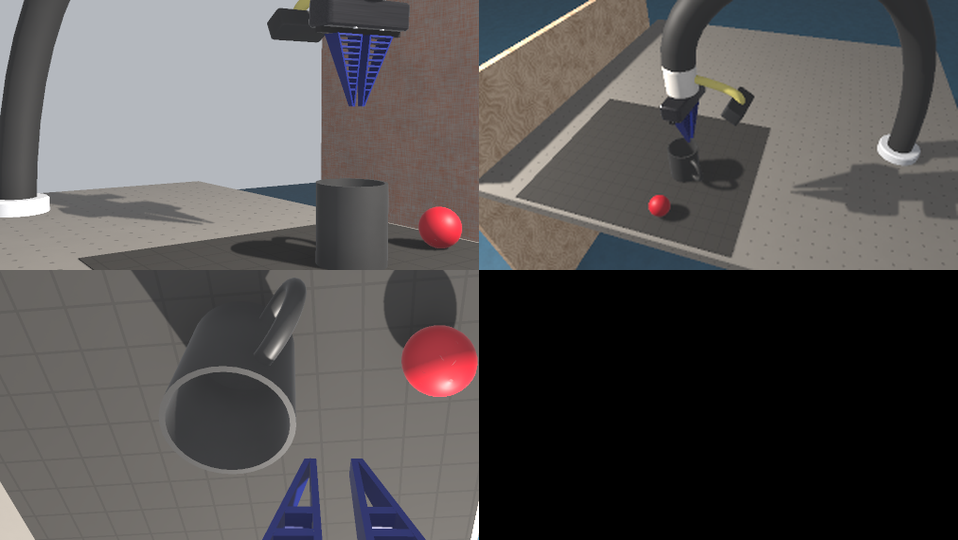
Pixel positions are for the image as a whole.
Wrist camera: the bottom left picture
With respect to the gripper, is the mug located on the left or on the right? left
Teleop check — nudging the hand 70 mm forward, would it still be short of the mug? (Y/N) Y
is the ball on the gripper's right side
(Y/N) Y
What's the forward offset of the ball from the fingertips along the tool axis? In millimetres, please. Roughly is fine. 107
